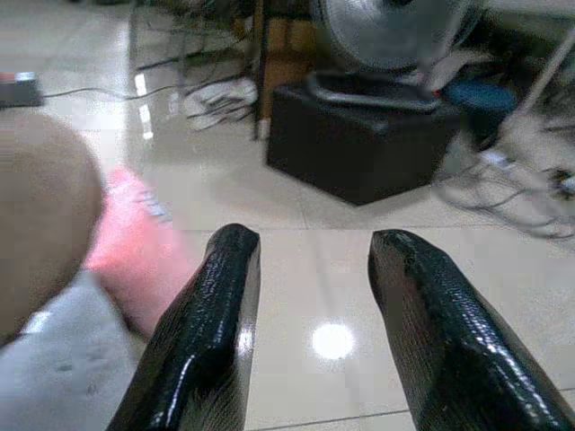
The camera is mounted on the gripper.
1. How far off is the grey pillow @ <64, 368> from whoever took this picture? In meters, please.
0.414 m
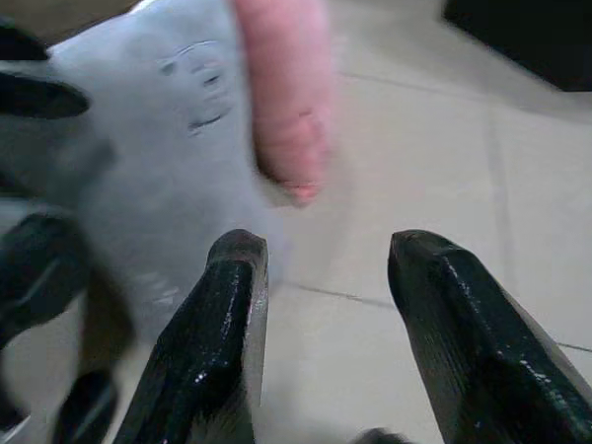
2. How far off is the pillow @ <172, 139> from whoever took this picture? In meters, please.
0.338 m
